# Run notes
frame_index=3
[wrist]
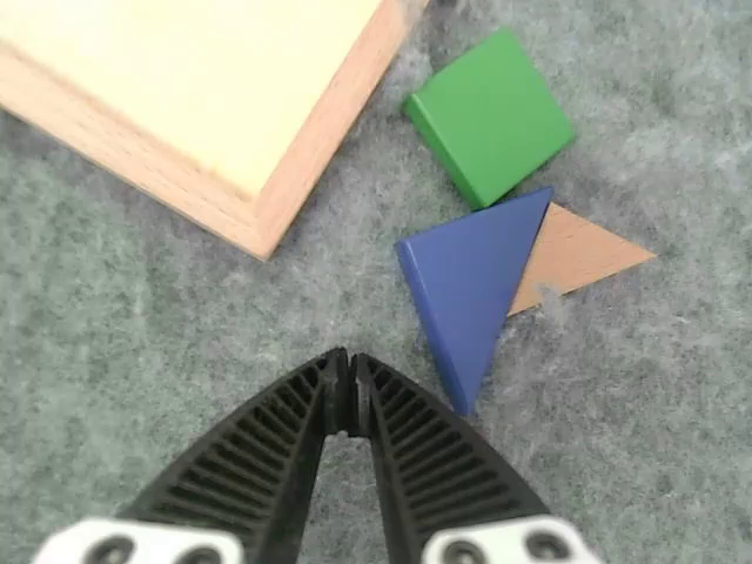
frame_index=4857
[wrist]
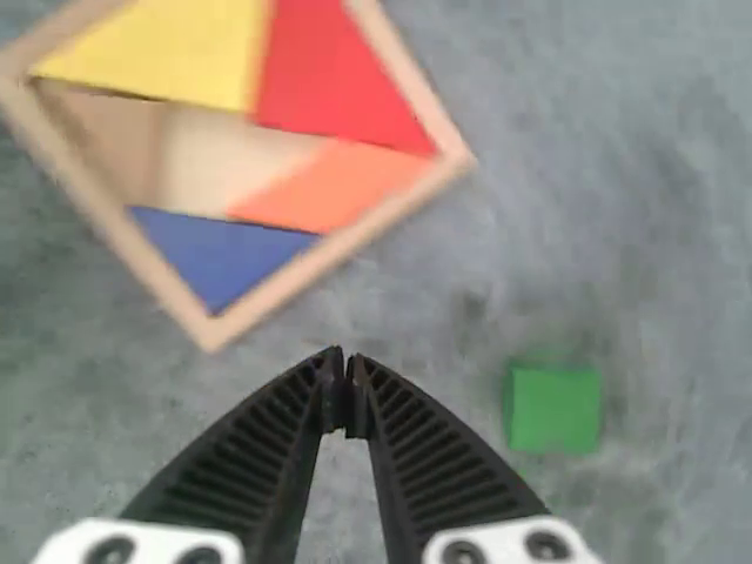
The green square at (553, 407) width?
1.6 in
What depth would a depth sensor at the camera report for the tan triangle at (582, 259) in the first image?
5.8 in
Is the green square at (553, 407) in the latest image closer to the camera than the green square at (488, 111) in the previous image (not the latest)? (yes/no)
no
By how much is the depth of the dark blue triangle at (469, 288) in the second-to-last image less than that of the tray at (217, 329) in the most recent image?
2.3 in
